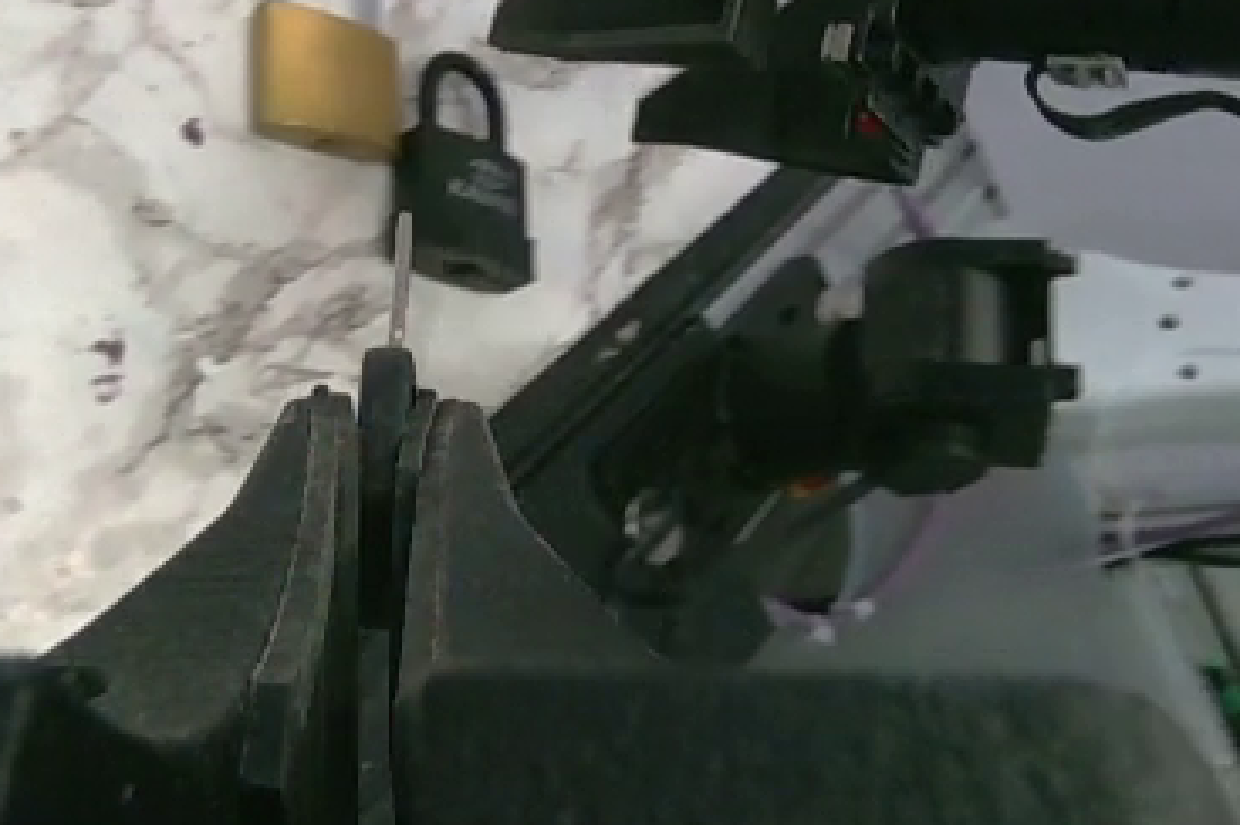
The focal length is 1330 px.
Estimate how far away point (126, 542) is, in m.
0.38
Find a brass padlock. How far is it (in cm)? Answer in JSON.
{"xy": [326, 62], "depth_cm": 45.0}
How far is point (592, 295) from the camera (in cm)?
54.2
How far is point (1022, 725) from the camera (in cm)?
3.3
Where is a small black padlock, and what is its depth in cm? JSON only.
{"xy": [461, 187], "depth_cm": 46.7}
